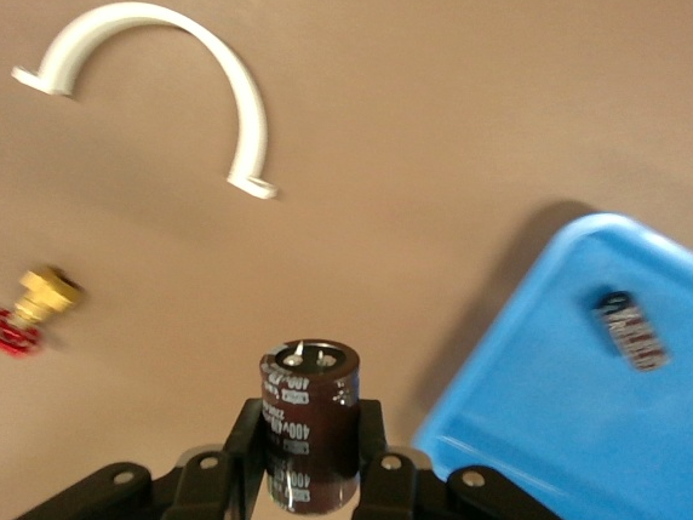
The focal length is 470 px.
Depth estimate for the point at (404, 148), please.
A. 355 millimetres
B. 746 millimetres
A. 355 millimetres
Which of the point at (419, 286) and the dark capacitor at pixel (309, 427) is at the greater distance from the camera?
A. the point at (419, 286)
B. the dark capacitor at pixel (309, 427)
A. the point at (419, 286)
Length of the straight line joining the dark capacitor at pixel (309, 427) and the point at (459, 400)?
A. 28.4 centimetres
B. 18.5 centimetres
A. 28.4 centimetres
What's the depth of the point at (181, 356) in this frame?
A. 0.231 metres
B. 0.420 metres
B. 0.420 metres
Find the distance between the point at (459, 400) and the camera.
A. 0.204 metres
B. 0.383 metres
B. 0.383 metres
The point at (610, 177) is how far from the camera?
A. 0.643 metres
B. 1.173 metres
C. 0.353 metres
C. 0.353 metres
